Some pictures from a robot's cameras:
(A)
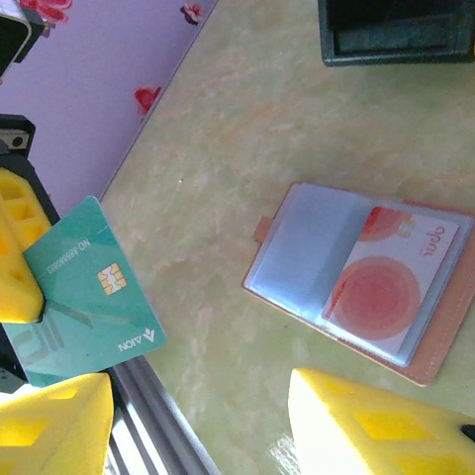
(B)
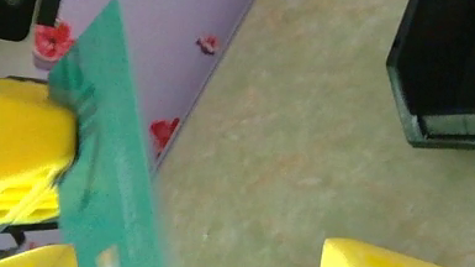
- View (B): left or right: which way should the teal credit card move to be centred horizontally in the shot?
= right
